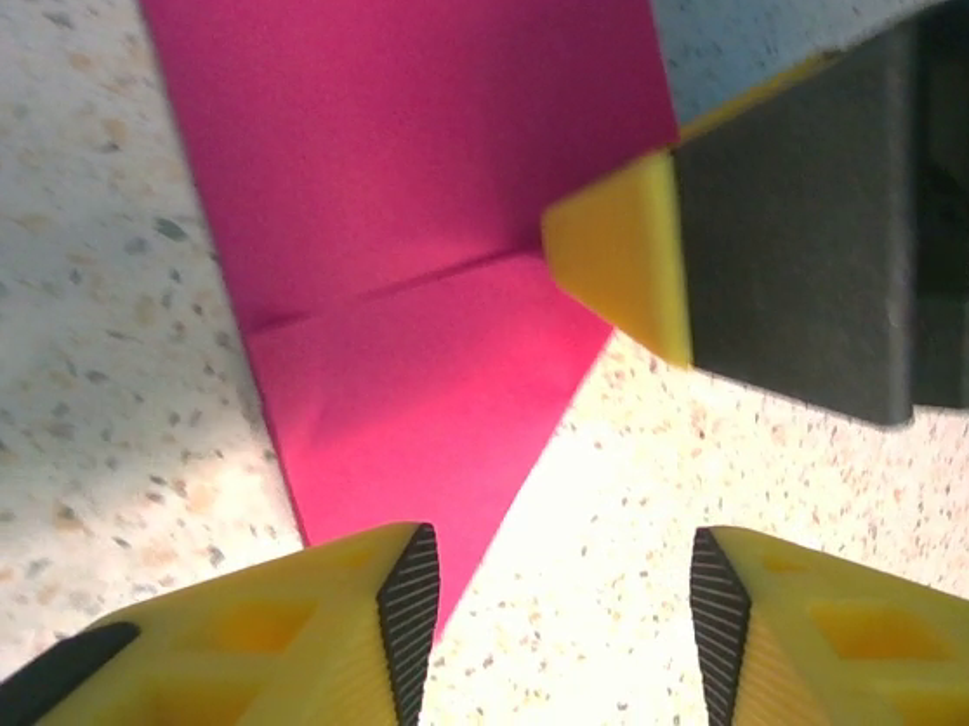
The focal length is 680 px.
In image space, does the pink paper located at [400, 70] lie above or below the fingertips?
above
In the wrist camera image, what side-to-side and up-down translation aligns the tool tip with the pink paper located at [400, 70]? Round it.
left 0.03 m, then up 0.05 m
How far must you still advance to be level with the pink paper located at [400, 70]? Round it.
about 0.07 m
